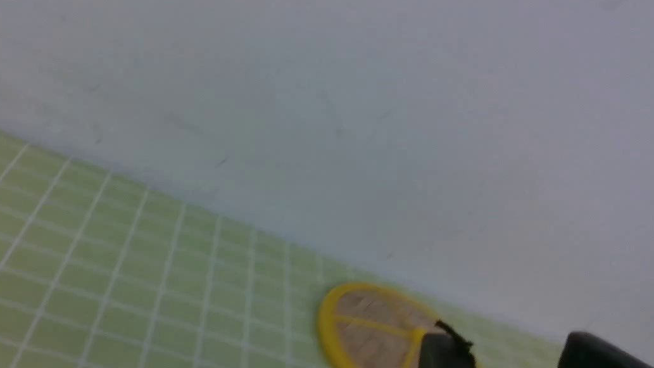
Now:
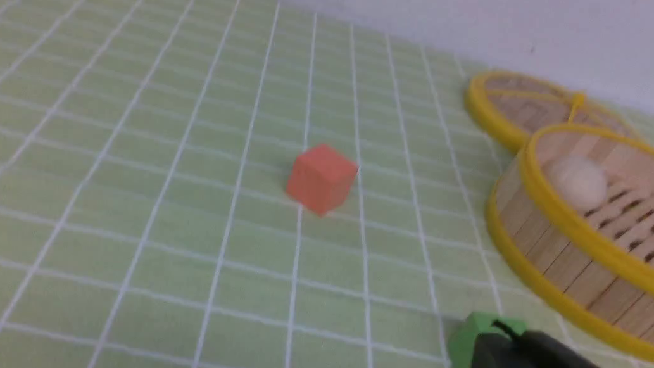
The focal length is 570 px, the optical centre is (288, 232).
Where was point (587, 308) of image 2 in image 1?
out of view
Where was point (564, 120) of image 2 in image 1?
[400, 363]
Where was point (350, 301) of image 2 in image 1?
out of view
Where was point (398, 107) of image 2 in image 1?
[245, 336]
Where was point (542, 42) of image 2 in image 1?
[400, 251]
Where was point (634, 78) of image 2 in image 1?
[480, 289]
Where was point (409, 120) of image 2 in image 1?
[252, 355]
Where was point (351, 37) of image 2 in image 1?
[218, 235]
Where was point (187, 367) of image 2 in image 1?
out of view
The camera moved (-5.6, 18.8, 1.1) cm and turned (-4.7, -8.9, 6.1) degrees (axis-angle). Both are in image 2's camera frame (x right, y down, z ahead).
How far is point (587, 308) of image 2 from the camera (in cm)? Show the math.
Match in image 1: out of view, so can't triangulate
Depth by eye: about 39.5 cm
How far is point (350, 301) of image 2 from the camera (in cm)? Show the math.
Match in image 1: out of view, so can't triangulate
Depth by eye: about 35.8 cm
